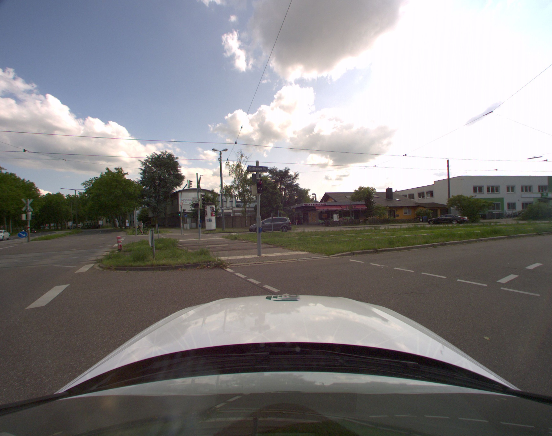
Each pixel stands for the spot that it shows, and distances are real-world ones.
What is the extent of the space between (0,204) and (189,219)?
34.7 m

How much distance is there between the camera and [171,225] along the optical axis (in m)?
56.6

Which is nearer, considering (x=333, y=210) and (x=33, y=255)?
(x=33, y=255)

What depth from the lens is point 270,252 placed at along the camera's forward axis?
28.6 feet

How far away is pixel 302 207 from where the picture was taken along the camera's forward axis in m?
39.9

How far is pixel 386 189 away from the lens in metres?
48.2

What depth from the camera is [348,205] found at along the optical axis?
37963 mm

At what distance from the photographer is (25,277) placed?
5.87m

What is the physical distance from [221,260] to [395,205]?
149 ft

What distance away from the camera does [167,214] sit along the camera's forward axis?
5779cm

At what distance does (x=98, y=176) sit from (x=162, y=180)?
603 inches

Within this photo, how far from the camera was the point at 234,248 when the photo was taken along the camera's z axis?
10.5 meters

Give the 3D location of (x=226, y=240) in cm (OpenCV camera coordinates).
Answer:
(-393, 171, 1516)

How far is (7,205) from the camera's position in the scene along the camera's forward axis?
1623 inches

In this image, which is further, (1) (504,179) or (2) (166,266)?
(1) (504,179)

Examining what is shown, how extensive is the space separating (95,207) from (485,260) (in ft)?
240

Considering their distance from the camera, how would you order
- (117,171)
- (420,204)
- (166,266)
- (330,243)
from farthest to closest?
(420,204) > (117,171) > (330,243) > (166,266)

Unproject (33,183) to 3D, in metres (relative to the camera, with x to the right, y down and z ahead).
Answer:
(-77.46, -10.35, 64.97)

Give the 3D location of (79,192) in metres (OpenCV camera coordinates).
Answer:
(-63.84, -7.67, 65.78)

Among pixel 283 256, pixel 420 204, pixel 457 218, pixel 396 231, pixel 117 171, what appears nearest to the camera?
pixel 283 256

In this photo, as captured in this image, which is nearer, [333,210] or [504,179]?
[333,210]

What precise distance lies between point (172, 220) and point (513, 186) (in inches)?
3248

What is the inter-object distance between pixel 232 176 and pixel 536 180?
68452 millimetres
